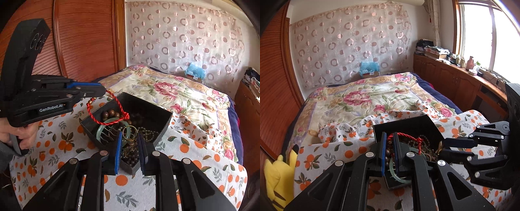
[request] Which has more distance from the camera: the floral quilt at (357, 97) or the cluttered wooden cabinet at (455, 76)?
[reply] cluttered wooden cabinet
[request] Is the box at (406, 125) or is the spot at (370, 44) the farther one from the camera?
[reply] spot at (370, 44)
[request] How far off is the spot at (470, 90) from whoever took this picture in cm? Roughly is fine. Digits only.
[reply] 96
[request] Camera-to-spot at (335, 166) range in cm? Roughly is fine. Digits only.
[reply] 6
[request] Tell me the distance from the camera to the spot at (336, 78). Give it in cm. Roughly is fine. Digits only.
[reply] 164
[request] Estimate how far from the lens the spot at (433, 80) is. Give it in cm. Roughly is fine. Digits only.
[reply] 160
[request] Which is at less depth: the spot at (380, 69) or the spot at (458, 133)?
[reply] spot at (458, 133)
